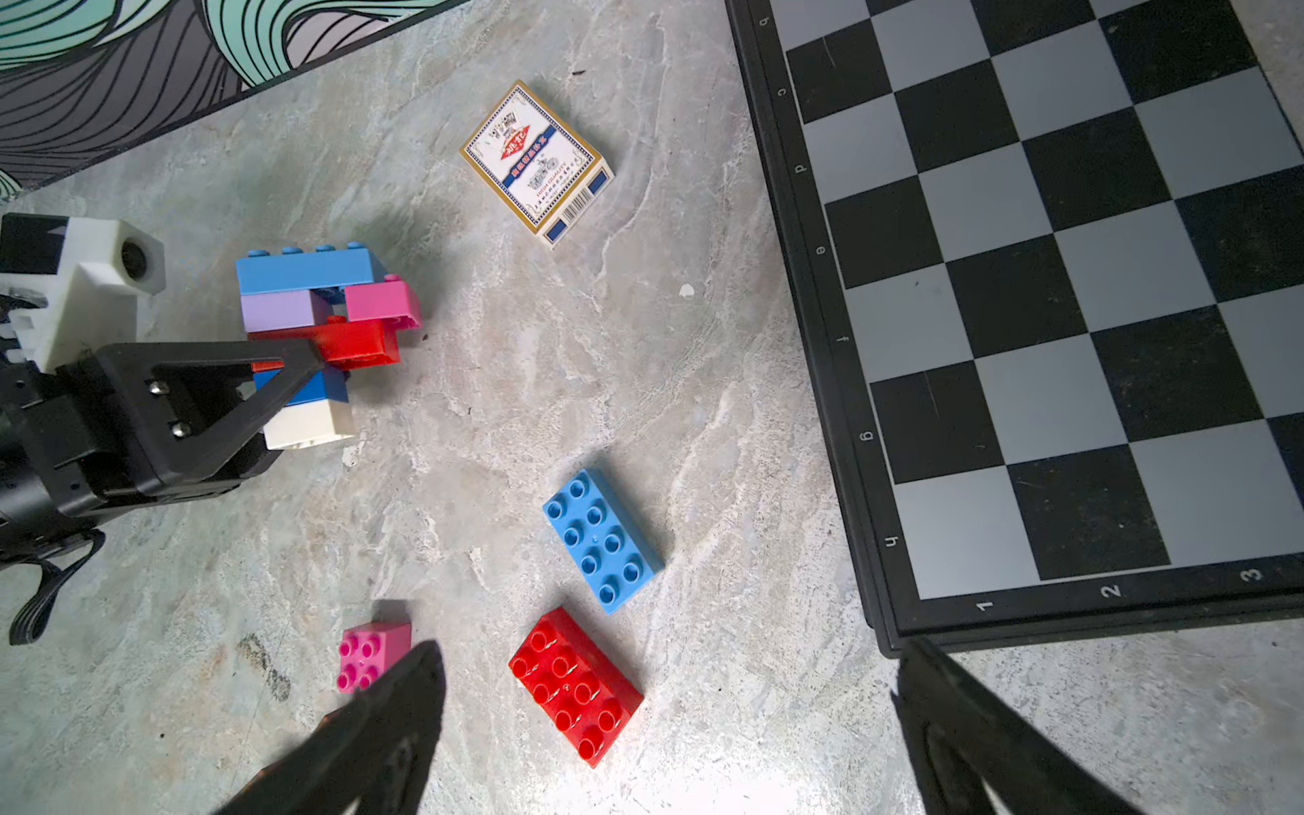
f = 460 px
[request] What's the distance between the small pink square brick at (x=373, y=301) and the light blue brick at (x=613, y=555)? I need it in inches.
[reply] 7.5
[request] Wider than 2 in? I mean the light blue brick at (x=613, y=555). Reply YES or NO.
[reply] NO
[request] Along its longest axis, how long is the light blue brick at (x=613, y=555)? I need it in inches.
[reply] 2.4
[request] What distance is the light blue brick at (x=613, y=555) from the camera at? I need it in inches.
[reply] 9.1
